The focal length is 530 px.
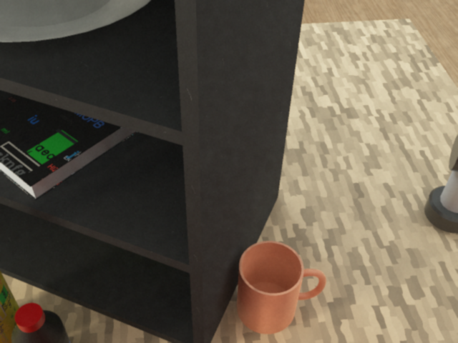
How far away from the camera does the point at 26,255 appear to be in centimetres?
79.0

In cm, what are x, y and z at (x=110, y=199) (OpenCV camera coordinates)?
(-13.9, 3.3, 62.2)

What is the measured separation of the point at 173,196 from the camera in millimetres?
627

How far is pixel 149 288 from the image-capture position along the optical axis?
75.6cm

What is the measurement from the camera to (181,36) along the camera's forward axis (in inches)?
14.17

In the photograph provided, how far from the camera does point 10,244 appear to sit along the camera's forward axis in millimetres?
803

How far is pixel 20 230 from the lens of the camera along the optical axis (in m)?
0.822

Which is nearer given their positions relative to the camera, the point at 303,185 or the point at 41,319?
the point at 41,319

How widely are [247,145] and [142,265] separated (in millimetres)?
301

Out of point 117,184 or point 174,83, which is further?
point 117,184

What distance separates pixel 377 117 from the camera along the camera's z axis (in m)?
1.055

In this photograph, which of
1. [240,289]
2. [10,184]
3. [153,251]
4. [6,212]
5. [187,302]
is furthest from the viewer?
[6,212]

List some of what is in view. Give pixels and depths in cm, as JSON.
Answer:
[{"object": "mug", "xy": [274, 277], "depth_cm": 76.8}]

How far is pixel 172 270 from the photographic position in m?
0.778

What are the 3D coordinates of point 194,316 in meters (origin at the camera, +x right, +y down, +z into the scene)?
(-0.042, 0.174, 0.635)

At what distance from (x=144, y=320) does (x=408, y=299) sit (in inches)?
15.00

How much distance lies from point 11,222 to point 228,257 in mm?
381

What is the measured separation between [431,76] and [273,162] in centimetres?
57.5
